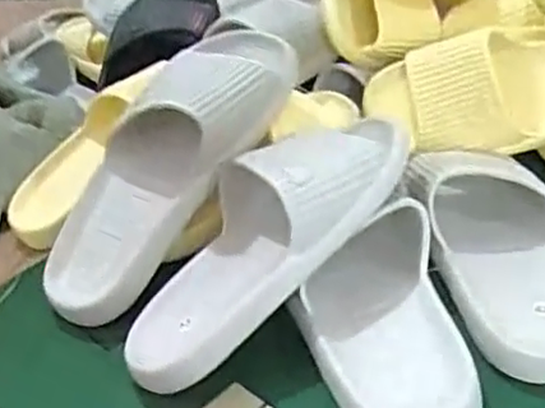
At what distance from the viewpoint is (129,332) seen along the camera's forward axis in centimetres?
52.0

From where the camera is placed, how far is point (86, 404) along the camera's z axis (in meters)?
0.486

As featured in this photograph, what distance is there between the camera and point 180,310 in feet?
1.699

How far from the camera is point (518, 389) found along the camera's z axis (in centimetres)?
47.3

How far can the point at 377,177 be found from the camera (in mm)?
528

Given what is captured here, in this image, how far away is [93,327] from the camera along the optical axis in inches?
21.68

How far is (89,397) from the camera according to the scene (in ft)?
1.611

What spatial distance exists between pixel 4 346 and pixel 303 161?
260 mm

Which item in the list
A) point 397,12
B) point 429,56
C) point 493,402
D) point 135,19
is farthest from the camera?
point 135,19

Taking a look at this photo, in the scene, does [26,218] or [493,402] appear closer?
[493,402]

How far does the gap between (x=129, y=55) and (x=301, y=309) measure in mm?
416

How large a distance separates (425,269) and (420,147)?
0.164 metres

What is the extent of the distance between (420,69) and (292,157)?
0.192m

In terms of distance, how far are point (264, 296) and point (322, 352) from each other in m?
0.054

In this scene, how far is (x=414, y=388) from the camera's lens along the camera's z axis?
1.478ft

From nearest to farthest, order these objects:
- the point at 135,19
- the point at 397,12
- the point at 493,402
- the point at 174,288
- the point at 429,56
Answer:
the point at 493,402, the point at 174,288, the point at 429,56, the point at 397,12, the point at 135,19

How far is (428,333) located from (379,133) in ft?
0.546

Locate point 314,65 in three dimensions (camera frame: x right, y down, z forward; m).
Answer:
(0.043, -0.141, 0.750)

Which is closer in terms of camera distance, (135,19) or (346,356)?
(346,356)

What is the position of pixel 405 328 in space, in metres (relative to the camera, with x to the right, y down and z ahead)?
(0.089, 0.084, 0.496)

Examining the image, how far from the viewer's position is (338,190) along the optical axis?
509 millimetres

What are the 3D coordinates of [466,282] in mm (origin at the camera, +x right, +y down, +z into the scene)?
(141, 57, 536)
